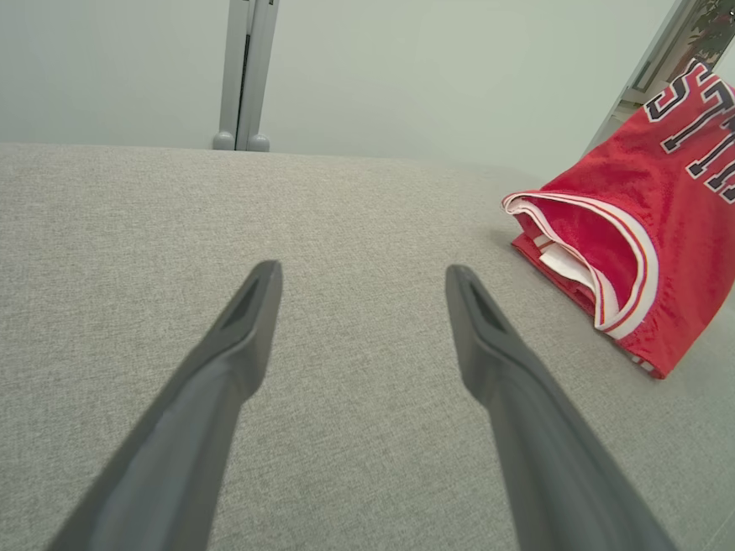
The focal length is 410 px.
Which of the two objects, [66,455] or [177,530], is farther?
[66,455]

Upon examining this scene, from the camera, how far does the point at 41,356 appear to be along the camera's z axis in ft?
0.618

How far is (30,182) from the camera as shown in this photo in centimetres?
28.2

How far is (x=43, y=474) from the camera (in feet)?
0.514

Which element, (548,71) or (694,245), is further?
(548,71)

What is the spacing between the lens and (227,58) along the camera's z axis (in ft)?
2.166

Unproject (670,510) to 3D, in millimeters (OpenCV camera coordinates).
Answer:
(191, 148, 262)

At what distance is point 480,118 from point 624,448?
882 millimetres

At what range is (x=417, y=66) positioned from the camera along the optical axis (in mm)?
830

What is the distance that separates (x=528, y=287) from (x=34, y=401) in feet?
1.163

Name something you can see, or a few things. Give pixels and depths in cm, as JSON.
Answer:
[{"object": "grey upright post", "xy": [251, 58], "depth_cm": 67.8}]

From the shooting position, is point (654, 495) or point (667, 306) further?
point (667, 306)

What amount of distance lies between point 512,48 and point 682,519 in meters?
0.934

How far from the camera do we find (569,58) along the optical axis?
3.256 feet

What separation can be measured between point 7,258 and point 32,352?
0.245ft

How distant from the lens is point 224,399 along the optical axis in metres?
0.070

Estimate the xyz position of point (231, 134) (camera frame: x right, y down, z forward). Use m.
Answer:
(-0.258, -0.268, 0.752)

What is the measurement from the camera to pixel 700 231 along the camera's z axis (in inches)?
13.22
